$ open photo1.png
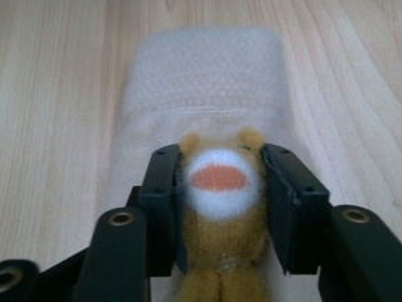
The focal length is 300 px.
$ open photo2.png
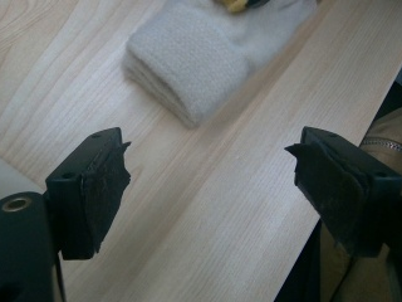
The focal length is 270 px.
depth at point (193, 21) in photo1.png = 187mm
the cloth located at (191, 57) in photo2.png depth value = 175mm
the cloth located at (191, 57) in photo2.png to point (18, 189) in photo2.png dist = 135mm
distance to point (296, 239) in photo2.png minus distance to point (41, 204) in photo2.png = 128mm
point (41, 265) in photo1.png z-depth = 141mm
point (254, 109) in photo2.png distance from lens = 216mm
